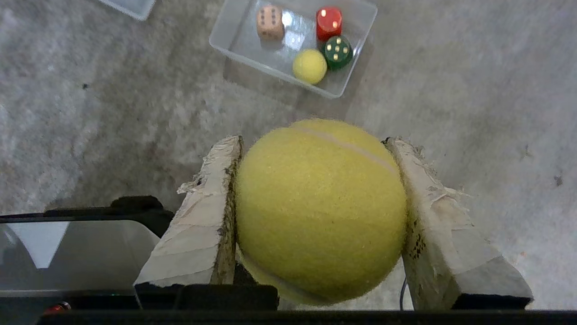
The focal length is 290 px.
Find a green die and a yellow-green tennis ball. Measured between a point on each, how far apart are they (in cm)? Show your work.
Green die: pixel (337, 52), depth ≈ 53.0 cm
Yellow-green tennis ball: pixel (309, 63), depth ≈ 52.7 cm
Difference in the image plane ≈ 5.6 cm
Depth difference = 53.0 − 52.7 = 0.3 cm
Total distance = √(difference in the image plane² + depth difference²) = √(5.6² + 0.3²) = 5.6 cm
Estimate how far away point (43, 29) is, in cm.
62.1
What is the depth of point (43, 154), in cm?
62.6
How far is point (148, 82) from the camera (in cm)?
60.8
